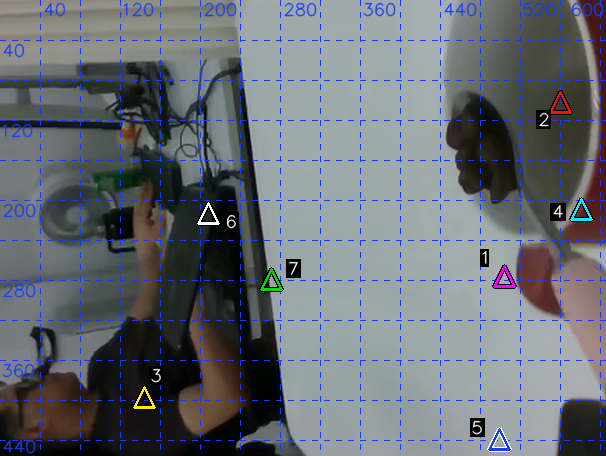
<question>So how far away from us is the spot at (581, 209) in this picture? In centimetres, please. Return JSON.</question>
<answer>{"result_cm": 20.2}</answer>
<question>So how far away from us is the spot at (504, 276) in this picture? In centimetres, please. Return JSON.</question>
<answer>{"result_cm": 40.9}</answer>
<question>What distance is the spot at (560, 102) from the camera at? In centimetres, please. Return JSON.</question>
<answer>{"result_cm": 23.8}</answer>
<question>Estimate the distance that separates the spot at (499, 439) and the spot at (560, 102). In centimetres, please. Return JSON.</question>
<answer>{"result_cm": 25.1}</answer>
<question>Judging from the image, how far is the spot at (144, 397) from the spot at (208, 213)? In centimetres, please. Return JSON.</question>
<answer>{"result_cm": 79.5}</answer>
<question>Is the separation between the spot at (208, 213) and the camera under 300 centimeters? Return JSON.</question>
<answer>{"result": true}</answer>
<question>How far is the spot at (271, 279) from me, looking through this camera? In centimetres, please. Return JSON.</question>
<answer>{"result_cm": 83.5}</answer>
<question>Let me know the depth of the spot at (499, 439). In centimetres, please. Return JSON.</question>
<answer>{"result_cm": 44.1}</answer>
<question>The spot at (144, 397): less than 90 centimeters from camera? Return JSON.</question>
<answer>{"result": false}</answer>
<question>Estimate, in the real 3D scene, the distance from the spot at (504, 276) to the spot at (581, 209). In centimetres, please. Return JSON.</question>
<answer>{"result_cm": 21.1}</answer>
